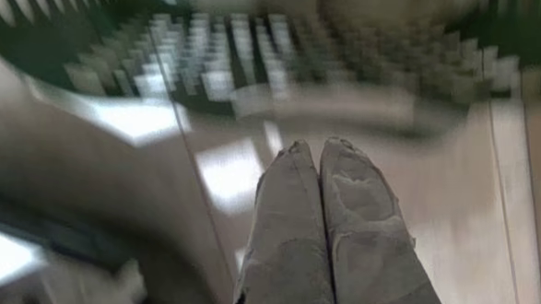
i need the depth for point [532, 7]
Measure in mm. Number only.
452
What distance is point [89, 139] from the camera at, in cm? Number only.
62.6
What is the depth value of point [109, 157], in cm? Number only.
63.2
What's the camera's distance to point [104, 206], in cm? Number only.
64.5
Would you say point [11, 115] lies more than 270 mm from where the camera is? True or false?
true
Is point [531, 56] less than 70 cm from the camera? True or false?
true
